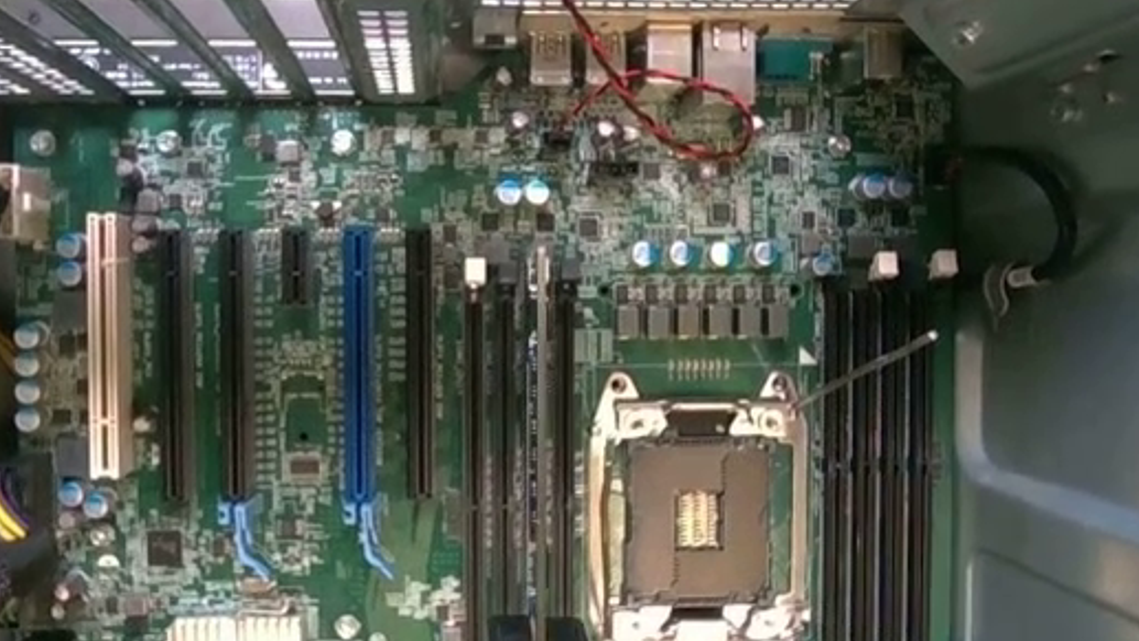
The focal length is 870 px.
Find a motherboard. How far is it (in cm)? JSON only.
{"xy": [296, 417], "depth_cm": 29.4}
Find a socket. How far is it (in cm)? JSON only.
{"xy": [695, 516], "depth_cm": 29.8}
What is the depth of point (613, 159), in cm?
29.4
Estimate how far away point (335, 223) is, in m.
0.294
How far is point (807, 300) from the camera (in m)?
0.300
